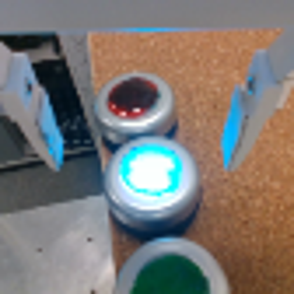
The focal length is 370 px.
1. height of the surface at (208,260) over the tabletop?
0.035 meters
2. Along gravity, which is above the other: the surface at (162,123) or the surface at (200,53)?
The surface at (162,123)
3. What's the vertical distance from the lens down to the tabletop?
0.254 meters
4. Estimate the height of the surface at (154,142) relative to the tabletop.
0.042 meters
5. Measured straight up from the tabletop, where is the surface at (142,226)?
0.023 meters
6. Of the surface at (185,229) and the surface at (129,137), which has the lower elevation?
The surface at (185,229)
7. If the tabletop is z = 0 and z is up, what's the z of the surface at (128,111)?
0.040 meters
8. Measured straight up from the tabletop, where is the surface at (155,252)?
0.036 meters
